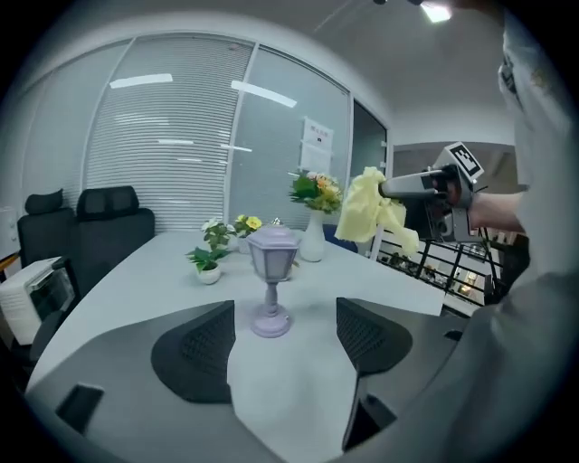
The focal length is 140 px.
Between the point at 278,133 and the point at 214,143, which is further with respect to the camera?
the point at 278,133

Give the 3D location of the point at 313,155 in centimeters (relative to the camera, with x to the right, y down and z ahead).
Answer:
(21.0, -67.9, 108.9)

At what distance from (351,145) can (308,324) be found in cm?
163.4

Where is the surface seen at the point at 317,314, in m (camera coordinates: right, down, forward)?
(0.060, 0.173, 0.260)

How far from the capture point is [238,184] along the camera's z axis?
878 mm

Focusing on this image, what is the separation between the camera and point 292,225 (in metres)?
1.16

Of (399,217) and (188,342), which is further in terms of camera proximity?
(399,217)

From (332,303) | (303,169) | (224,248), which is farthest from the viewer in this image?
(303,169)

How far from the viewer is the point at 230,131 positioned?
29.61 inches

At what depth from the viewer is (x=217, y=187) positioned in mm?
812

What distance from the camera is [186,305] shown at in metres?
0.23

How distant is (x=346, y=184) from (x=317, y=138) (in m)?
0.55

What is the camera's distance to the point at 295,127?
0.96 metres

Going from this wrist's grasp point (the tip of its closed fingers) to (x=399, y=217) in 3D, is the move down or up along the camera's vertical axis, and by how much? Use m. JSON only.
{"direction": "up", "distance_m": 0.073}

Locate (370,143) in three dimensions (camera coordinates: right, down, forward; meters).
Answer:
(1.151, -1.272, 1.568)

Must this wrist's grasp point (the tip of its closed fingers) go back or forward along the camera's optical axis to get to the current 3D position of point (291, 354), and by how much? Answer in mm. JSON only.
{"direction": "forward", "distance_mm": 56}

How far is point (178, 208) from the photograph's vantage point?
28.24 inches

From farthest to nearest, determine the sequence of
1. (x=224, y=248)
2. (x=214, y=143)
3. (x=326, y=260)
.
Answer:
(x=214, y=143) > (x=326, y=260) > (x=224, y=248)

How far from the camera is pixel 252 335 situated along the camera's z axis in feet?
0.64

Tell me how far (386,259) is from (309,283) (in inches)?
88.14

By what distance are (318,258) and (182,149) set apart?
1009 mm

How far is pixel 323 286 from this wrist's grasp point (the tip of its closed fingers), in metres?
0.29

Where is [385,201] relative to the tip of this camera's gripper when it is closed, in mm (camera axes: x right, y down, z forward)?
(121, -96, 49)

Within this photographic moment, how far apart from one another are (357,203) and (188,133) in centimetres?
104.9

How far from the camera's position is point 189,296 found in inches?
9.99

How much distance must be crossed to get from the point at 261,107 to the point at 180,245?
107.5cm
